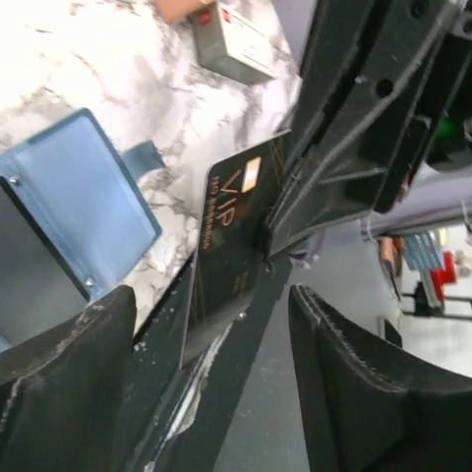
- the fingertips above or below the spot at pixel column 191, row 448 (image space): Above
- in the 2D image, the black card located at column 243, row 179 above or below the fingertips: Above
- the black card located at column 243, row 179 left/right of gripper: Right
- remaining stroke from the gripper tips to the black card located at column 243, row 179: 27 millimeters
